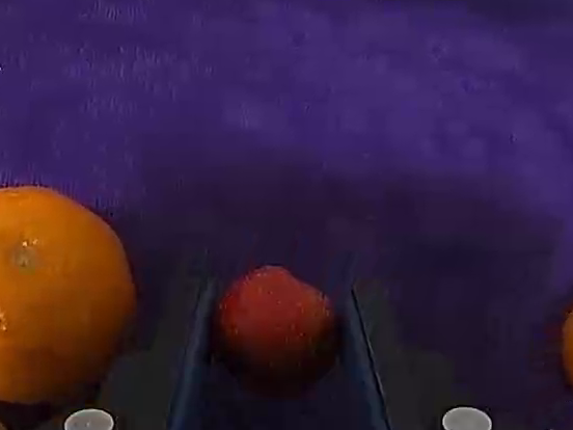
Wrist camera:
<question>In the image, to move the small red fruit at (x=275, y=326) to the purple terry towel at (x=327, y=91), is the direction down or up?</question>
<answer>up</answer>
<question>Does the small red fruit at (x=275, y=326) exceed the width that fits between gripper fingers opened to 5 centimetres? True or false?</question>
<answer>false</answer>
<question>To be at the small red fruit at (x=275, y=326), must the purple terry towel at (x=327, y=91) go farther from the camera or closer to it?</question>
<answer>closer</answer>
